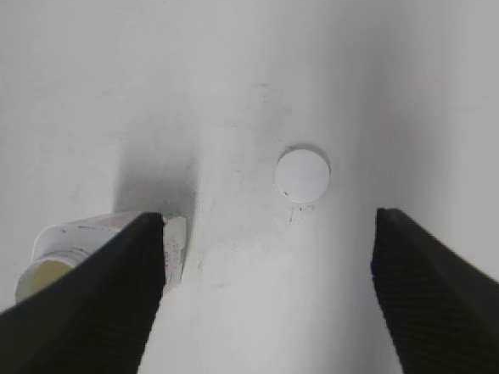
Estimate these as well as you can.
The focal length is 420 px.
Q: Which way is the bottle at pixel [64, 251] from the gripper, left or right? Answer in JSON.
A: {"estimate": "left"}
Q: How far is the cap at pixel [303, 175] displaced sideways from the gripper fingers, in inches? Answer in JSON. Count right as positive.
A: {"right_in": 1.1}
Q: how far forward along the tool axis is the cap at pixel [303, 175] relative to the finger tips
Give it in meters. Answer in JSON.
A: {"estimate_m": 0.164}
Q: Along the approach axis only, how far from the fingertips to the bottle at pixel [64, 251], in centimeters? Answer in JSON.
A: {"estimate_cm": 6.9}
